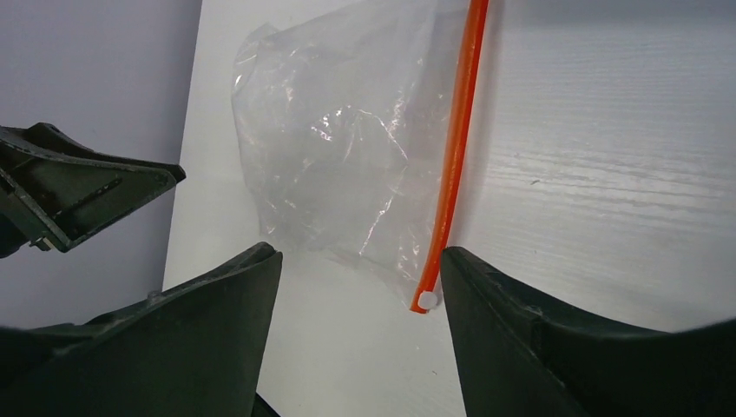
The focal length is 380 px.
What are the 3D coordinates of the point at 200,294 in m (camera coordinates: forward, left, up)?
(0.090, 0.040, -0.021)

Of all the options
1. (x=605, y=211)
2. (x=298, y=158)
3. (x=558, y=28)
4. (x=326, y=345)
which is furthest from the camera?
(x=298, y=158)

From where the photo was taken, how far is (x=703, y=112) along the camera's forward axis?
0.195m

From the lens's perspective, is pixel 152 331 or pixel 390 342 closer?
pixel 152 331

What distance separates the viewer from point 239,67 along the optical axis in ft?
1.749

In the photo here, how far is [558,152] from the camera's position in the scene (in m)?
0.242

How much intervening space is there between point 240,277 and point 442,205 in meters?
0.206

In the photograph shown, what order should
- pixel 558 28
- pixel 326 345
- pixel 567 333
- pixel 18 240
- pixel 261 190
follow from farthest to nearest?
pixel 261 190 > pixel 326 345 > pixel 18 240 > pixel 558 28 > pixel 567 333

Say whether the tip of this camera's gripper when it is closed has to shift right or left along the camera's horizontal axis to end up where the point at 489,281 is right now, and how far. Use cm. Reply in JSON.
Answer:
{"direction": "right", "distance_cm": 3.7}

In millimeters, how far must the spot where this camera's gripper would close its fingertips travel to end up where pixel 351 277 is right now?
219

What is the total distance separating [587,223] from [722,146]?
7.3 cm

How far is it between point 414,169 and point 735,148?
196 millimetres

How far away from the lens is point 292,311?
42.2cm

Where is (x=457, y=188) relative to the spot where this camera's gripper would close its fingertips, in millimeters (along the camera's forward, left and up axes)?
(136, -73, 33)

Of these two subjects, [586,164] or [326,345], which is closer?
[586,164]

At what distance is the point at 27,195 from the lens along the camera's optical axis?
0.820ft

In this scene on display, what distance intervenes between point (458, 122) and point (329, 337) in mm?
242

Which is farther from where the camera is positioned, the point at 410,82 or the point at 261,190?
the point at 261,190

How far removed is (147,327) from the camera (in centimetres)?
6.7

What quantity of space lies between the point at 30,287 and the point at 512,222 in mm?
727

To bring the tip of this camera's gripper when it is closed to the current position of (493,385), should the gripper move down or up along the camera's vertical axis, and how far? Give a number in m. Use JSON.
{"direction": "down", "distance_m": 0.025}

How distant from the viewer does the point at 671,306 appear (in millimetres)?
199

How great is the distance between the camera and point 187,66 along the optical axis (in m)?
0.675

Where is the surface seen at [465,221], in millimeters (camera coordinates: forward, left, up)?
(284, -76, -11)

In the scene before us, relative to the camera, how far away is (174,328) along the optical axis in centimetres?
6.9

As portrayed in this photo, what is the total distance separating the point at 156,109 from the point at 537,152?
2.115 ft

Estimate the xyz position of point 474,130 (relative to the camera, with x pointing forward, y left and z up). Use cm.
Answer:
(28.4, -8.3, 5.8)
